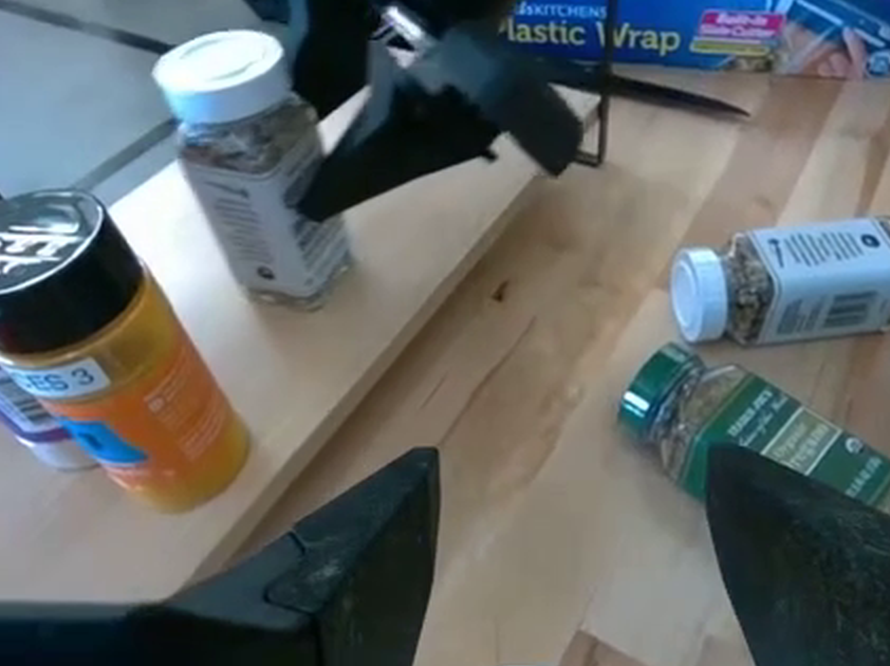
### lateral/vertical alignment correction for the orange-labelled jar seen at [36, 267]
A rough figure will do. Answer in a sentence.
Pointing the fingers straight at the orange-labelled jar seen at [36, 267] calls for a shift of 127 millimeters to the left and 19 millimeters up.

### Please estimate how far the white-lidded spice jar seen at [802, 282] lies ahead of the gripper tips along its pointing axis. A rough figure will do. Answer in a sentence.
The gripper's remaining advance to be level with the white-lidded spice jar seen at [802, 282] is 204 millimeters.

### Quick one: lateral offset from the jaws to the white-lidded spice jar seen at [802, 282]? A rough figure will do. Answer in a sentence.
The off-center distance of the white-lidded spice jar seen at [802, 282] from the gripper centerline is 123 millimeters to the right.

### Report the depth value at the orange-labelled jar seen at [36, 267]. A rough figure will do. Answer in a sentence.
The orange-labelled jar seen at [36, 267] has a depth from the camera of 169 millimeters.

